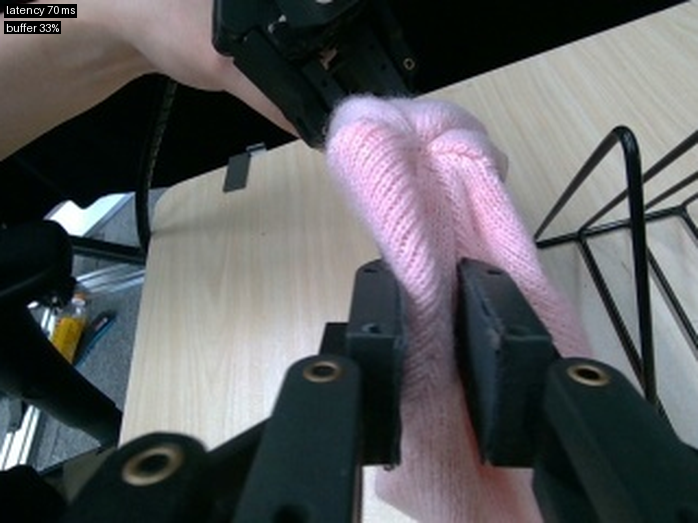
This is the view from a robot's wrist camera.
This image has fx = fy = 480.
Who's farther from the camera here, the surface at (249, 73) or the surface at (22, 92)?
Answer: The surface at (22, 92)
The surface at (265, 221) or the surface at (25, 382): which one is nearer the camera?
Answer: The surface at (265, 221)
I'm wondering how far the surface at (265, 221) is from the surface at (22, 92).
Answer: About 173 millimeters
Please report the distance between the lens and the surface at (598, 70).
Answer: About 366 millimeters
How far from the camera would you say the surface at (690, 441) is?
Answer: About 216 millimeters
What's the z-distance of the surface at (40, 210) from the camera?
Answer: About 1476 millimeters
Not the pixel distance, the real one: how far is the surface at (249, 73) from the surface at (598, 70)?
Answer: About 305 millimeters
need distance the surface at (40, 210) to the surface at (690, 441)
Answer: About 1680 millimeters
